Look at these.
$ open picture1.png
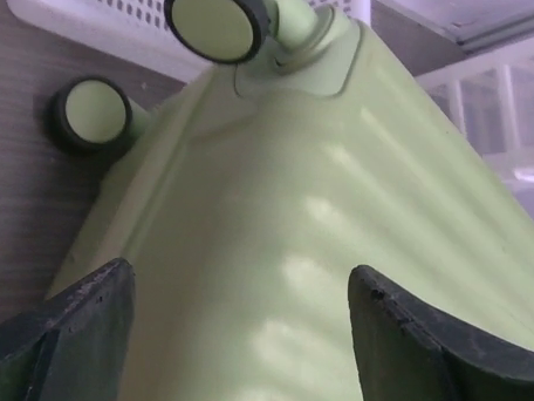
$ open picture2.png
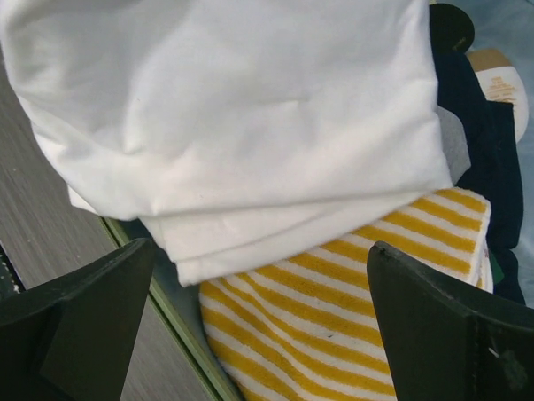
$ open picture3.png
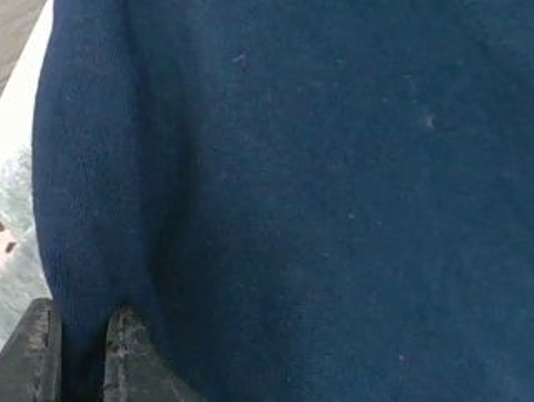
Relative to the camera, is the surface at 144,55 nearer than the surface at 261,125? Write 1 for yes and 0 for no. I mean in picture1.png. 0
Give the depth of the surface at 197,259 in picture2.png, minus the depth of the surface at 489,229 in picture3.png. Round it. 4 centimeters
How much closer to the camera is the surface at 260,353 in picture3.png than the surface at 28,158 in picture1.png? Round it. 19 centimeters
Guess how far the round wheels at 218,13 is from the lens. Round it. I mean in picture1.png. 25 centimeters
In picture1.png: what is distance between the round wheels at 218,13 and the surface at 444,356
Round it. 21 centimeters
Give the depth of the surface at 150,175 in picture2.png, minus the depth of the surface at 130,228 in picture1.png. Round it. -4 centimeters
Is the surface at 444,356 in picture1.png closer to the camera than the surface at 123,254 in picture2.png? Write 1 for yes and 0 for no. 1
